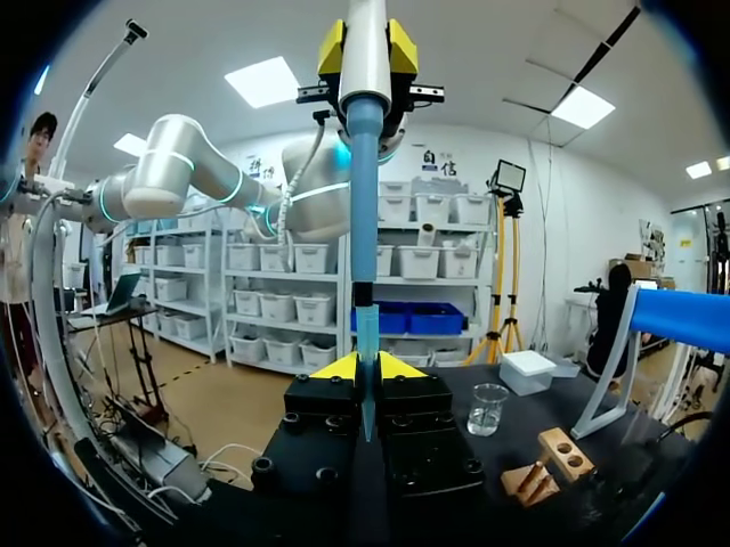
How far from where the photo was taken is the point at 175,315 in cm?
223.5

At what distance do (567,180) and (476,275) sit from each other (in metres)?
1.824

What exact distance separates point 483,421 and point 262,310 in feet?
6.450

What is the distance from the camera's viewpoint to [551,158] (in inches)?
82.22

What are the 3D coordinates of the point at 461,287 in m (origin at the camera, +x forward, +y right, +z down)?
(2.253, 0.901, 0.210)

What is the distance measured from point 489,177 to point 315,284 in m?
2.125

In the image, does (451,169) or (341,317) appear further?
(451,169)

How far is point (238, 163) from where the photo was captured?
8.255ft

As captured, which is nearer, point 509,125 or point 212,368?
point 212,368

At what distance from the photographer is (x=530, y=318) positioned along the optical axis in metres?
2.135

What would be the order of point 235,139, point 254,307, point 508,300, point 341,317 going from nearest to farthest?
point 341,317
point 254,307
point 508,300
point 235,139

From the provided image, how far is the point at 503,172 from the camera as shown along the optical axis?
1.442m

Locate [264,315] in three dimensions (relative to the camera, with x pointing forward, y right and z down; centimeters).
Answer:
(192.9, -92.2, 42.4)

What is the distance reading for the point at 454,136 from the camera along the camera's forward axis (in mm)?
2229

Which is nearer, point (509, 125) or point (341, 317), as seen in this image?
point (341, 317)

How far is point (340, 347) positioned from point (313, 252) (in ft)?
2.557

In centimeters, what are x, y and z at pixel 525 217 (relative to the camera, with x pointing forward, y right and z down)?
(214.4, 165.3, -52.6)

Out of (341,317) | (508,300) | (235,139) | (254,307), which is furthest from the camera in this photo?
(235,139)

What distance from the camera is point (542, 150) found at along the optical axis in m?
2.091

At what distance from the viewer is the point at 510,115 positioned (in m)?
1.808

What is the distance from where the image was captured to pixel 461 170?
2229mm

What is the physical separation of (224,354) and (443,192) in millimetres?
2925

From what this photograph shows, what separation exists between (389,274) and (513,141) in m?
2.131
